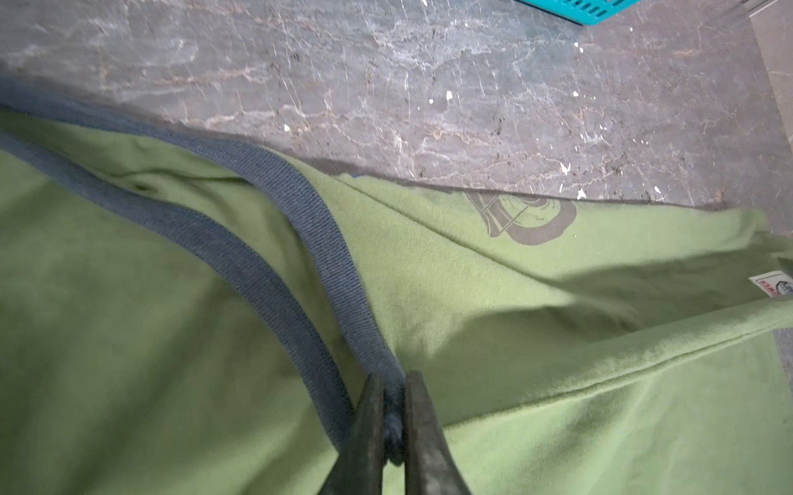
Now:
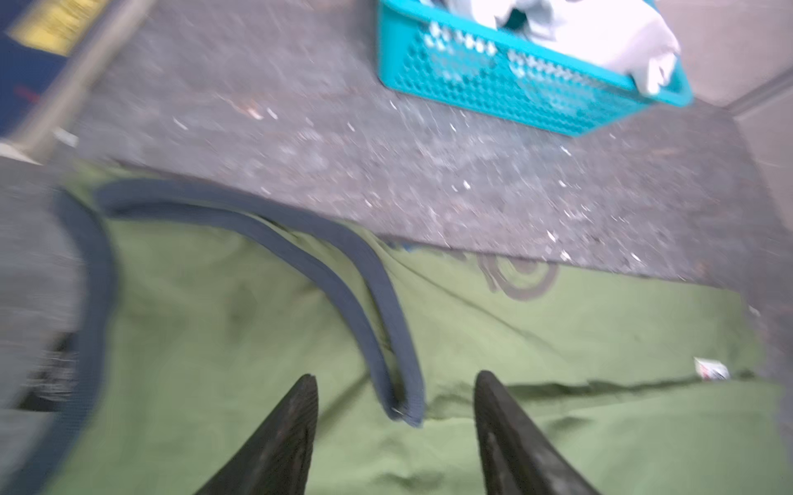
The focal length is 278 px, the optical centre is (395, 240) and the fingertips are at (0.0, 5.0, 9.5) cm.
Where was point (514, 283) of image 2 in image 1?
[522, 221]
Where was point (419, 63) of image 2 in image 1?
out of view
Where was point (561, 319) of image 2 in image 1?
[585, 261]
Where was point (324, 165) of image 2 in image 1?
[190, 55]
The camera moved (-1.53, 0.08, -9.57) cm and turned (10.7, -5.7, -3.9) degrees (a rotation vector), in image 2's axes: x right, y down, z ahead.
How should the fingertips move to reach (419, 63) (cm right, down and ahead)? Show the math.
In image 1: out of view, so can't triangulate
Depth by eye ~ 26.4 cm
Right of the camera ~ 2.2 cm
Down from the camera ~ -15.7 cm
From the fingertips = (right, down, depth) - fingertips = (2.2, -15.7, 26.4) - (0.0, 5.0, 9.5) = (2.2, -20.7, 16.9) cm
Would the fingertips close on that exact spot? no
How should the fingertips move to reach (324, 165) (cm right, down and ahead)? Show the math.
In image 1: (190, 55)
Lens distortion: small
Corrected for the turn = (190, 55) rotated by (-10.7, 5.7, 3.9) degrees = (256, 120)
Shift in x = 256 - 324 = -68 px
Pixels from centre = 256 - 395 = -139 px
Depth = (focal length * move right - pixels from centre * move ahead) / shift = (278 * (-1.53) - (-139) * (-9.57)) / (-68) = (-425.34 - 1330.23) / (-68) = -1755.57 / (-68) = 25.8 cm
Right of the camera ~ -6.6 cm
Down from the camera ~ -6.5 cm
From the fingertips = (right, down, depth) - fingertips = (-6.6, -6.5, 25.8) - (0.0, 5.0, 9.5) = (-6.6, -11.5, 16.3) cm
Would the fingertips close on that exact spot? no
